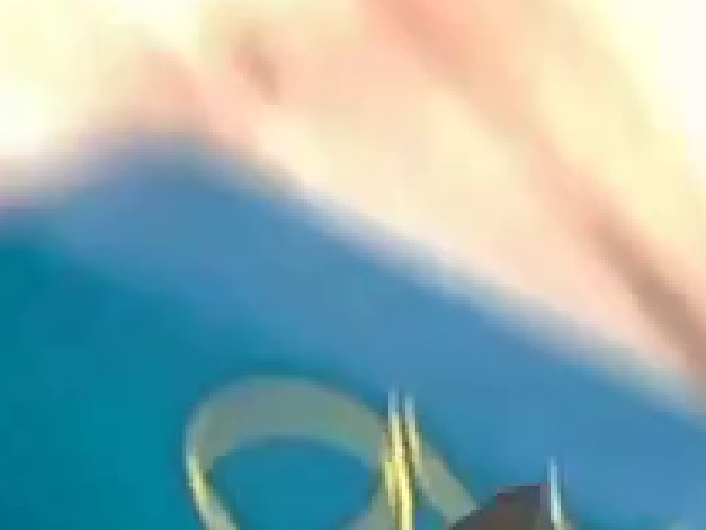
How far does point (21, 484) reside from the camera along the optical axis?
0.231 meters

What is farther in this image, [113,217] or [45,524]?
[45,524]

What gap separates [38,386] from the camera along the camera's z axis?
0.727ft

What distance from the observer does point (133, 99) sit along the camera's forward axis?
0.203 m

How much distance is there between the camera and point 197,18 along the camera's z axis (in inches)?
7.71

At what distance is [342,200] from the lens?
206mm

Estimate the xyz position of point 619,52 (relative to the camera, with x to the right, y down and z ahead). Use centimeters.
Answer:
(4.6, -3.7, 18.9)

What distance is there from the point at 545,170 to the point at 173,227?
67mm

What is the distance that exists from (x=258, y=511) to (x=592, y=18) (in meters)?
0.116

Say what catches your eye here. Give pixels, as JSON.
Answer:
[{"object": "yellow rubber bands", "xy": [363, 528]}]

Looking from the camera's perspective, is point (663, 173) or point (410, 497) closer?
point (663, 173)

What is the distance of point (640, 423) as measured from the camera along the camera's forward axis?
0.215m

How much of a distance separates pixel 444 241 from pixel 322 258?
0.88 inches

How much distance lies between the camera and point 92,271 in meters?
0.211

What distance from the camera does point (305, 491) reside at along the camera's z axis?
0.736 feet

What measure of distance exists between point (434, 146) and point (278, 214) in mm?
31

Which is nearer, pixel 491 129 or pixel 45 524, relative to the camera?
pixel 491 129

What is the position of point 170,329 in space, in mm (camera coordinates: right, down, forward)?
(-31, 12, 213)
